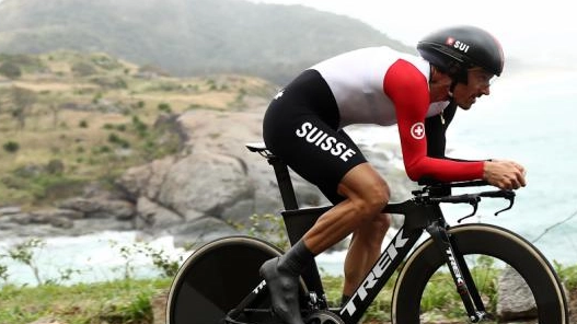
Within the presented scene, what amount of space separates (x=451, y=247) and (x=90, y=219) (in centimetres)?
7405

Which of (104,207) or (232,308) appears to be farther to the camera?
(104,207)

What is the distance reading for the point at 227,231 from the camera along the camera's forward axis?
61.9 meters

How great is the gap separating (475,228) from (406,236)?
1.15 feet

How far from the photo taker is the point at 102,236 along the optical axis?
7069cm

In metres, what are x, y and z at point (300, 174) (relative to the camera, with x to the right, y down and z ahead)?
(0.06, 0.06, 4.15)

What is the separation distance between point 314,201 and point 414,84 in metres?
44.1

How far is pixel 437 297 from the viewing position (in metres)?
5.37

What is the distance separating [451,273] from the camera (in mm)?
3953

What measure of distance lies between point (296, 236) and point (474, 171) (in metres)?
1.02

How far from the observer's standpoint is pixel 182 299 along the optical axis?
4664mm

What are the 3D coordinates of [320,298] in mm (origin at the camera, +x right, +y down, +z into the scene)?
(159, 685, 4320)

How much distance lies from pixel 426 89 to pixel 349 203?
63 cm

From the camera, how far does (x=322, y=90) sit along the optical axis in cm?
415

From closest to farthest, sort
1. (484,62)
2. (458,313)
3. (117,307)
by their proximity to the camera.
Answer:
1. (484,62)
2. (458,313)
3. (117,307)

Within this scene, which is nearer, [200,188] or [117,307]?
[117,307]

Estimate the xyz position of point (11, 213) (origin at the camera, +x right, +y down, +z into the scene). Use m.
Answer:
(-25.38, 4.77, 77.90)

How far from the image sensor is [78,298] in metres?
7.60

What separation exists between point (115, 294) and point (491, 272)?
3.06 metres

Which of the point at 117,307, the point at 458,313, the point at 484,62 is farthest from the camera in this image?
the point at 117,307

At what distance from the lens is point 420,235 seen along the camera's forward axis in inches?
161

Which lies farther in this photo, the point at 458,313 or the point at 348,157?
the point at 458,313

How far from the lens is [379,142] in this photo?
7435cm
